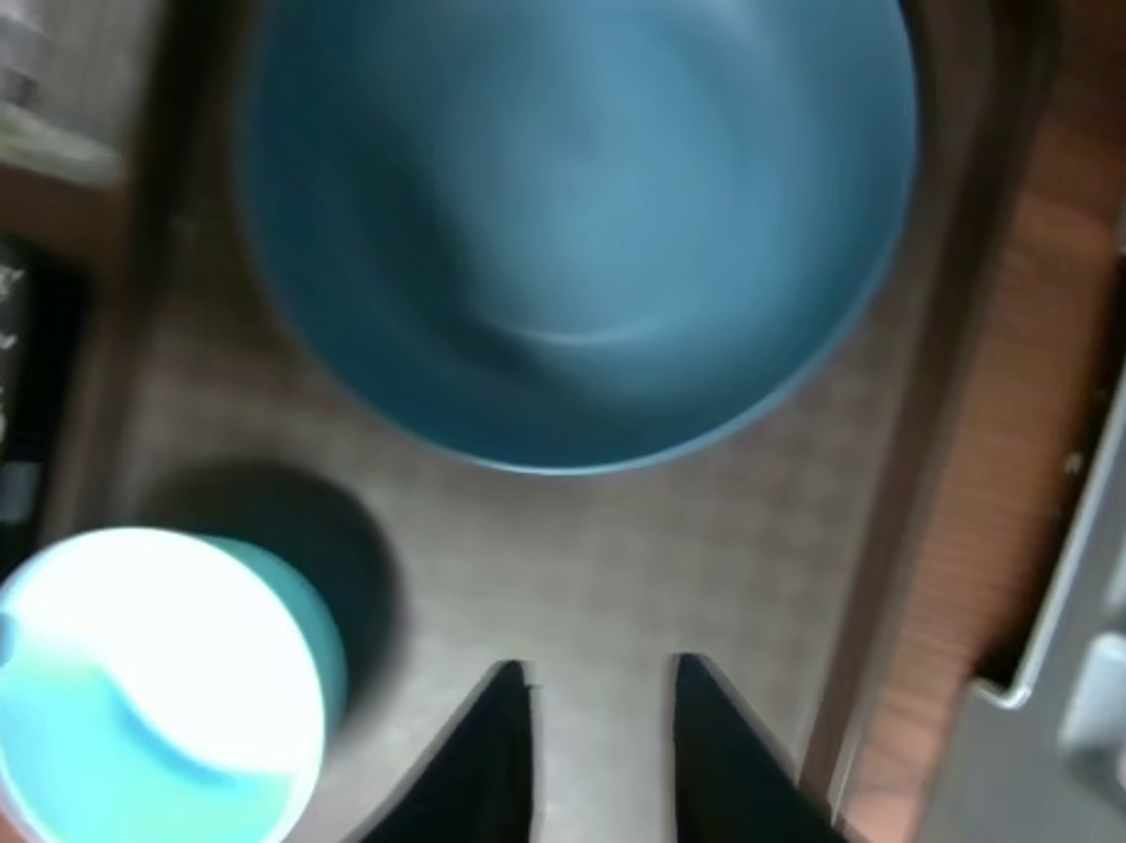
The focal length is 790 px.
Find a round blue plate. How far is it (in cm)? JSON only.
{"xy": [576, 186], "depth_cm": 27.7}
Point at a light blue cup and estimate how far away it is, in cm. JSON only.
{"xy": [154, 705], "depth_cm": 30.3}
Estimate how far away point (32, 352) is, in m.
0.28
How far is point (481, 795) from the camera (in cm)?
6.9
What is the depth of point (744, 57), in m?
0.27
